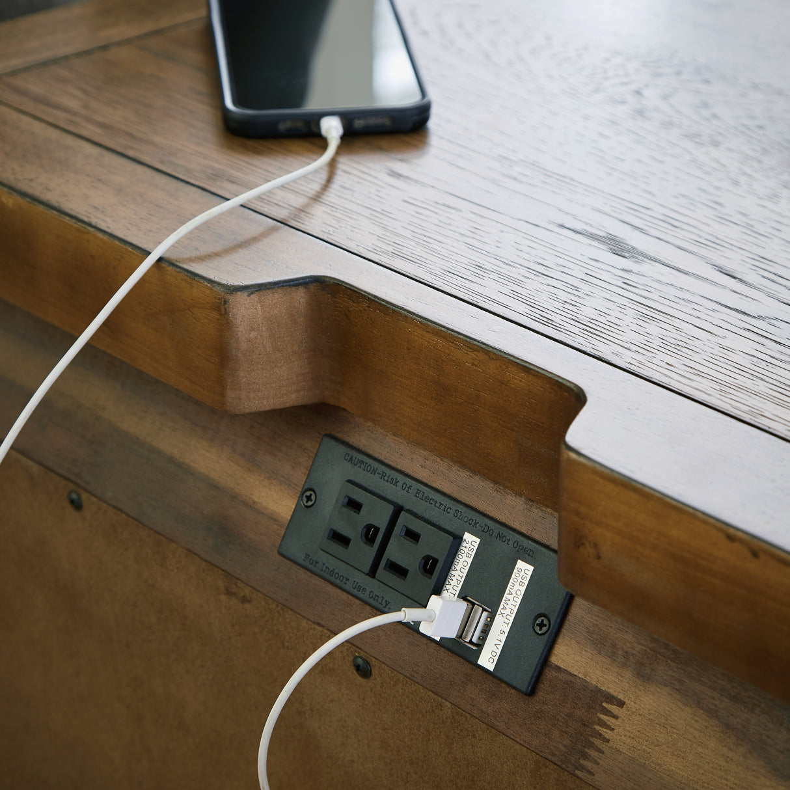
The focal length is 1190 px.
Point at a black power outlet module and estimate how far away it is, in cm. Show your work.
Position in the image: (428, 559)
Endpoints: (305, 486), (556, 635)
Size in the image = √((556 − 305)² + (635 − 486)²) = 292 px
Actual size ≈ 12.1 cm
Depth = focal length × actual size / size in the image = 1190 × 12.1 / 292 = 49.3 cm
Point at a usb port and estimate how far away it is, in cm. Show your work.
Position in the image: (474, 623)
Endpoints: (471, 646), (476, 601)
Size in the image = √((476 − 471)² + (646 − 601)²) = 45 px
Actual size ≈ 1.8 cm
Depth = focal length × actual size / size in the image = 1190 × 1.8 / 45 = 47.6 cm
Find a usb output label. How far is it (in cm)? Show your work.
Position in the image: (505, 615)
Endpoints: (485, 667), (525, 562)
Size in the image = √((525 − 485)² + (667 − 562)²) = 112 px
Actual size ≈ 4.5 cm
Depth = focal length × actual size / size in the image = 1190 × 4.5 / 112 = 47.8 cm
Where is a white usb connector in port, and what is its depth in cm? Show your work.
Position in the image: (458, 620)
Endpoints: (421, 623), (490, 626)
Size in the image = √((490 − 421)² + (626 − 623)²) = 69 px
Actual size ≈ 2.8 cm
Depth = focal length × actual size / size in the image = 1190 × 2.8 / 69 = 48.3 cm
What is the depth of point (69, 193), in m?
0.496
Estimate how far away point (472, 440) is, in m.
0.458
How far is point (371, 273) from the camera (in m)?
0.460
